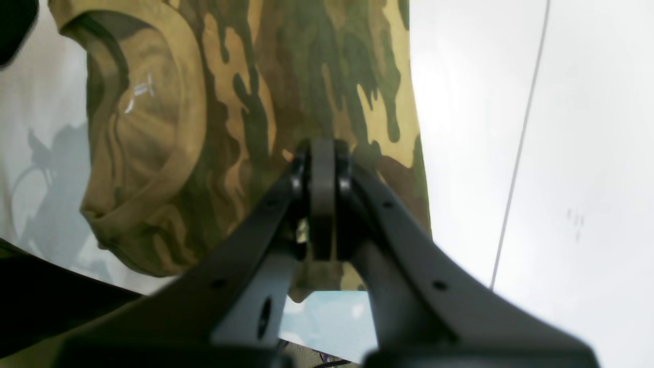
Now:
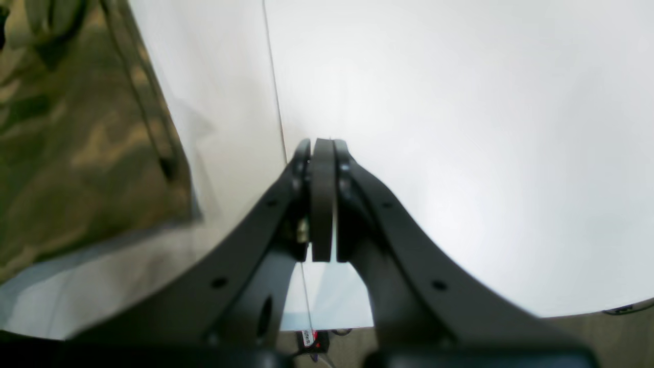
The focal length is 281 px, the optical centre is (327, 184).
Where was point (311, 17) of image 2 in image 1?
[591, 78]
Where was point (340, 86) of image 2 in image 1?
[597, 161]
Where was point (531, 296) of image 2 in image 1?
out of view
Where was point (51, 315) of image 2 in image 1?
hidden
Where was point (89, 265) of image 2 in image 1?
hidden
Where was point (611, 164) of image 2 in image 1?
out of view
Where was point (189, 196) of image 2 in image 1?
hidden
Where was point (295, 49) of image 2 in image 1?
[557, 106]
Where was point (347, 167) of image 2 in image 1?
on the gripper
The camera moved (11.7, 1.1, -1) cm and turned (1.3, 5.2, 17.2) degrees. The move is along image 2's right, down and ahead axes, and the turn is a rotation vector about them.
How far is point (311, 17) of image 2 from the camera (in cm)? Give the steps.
Same point in image 1: (591, 78)
Lens distortion: small
Without the rotation = (591, 78) rotated by (-1.3, -5.2, -17.2) degrees = (507, 29)
Disparity in x = 507 - 311 = 196 px
Pixels from centre = 507 - 327 = 180 px
Depth = (focal length * move right - pixels from centre * move ahead) / disparity = (281 * 11.7 - 180 * (-1)) / 196 = (3287.7 - (-180)) / 196 = 3467.7 / 196 = 17.7 cm
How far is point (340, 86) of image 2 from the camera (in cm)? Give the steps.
Same point in image 1: (597, 161)
Lens distortion: small
Without the rotation = (597, 161) rotated by (-1.3, -5.2, -17.2) degrees = (535, 100)
Disparity in x = 535 - 340 = 195 px
Pixels from centre = 535 - 327 = 208 px
Depth = (focal length * move right - pixels from centre * move ahead) / disparity = (281 * 11.7 - 208 * (-1)) / 195 = (3287.7 - (-208)) / 195 = 3495.7 / 195 = 17.9 cm
